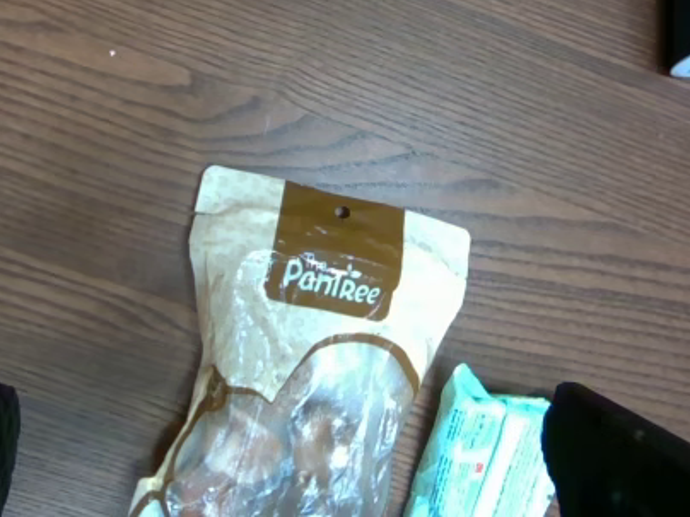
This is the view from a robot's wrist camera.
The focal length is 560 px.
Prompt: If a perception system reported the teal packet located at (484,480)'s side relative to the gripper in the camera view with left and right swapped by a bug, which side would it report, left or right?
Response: left

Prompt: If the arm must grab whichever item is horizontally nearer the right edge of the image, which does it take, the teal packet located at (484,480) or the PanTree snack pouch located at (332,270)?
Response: the teal packet

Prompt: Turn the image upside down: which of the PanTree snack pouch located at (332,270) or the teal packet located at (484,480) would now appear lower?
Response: the PanTree snack pouch

